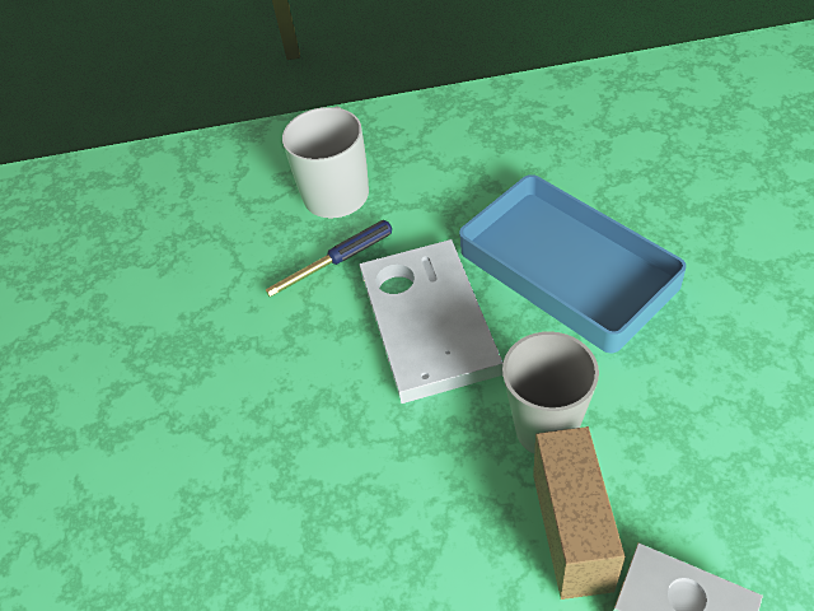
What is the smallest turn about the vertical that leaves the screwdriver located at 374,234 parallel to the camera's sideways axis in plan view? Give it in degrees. About 34 deg
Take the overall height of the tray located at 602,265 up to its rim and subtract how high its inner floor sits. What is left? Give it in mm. About 26 mm
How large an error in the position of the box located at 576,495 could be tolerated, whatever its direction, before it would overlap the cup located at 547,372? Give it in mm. About 7 mm
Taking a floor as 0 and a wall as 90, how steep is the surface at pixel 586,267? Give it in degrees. About 0 deg
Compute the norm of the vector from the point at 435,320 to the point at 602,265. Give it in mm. About 182 mm
